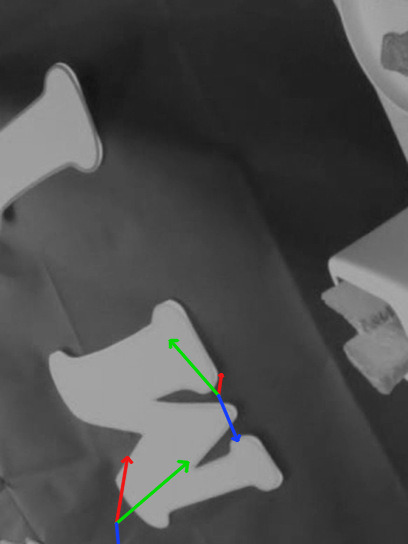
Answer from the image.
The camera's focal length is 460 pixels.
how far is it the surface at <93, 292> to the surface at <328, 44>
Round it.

Approx. 53 cm.

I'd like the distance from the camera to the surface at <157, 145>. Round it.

Approx. 60 cm.

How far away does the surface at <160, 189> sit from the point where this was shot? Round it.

Approx. 61 cm.

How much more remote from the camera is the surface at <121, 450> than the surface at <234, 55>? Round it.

Approx. 15 cm.

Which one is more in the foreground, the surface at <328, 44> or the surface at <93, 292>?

The surface at <328, 44>.

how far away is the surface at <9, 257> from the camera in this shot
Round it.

Approx. 67 cm.

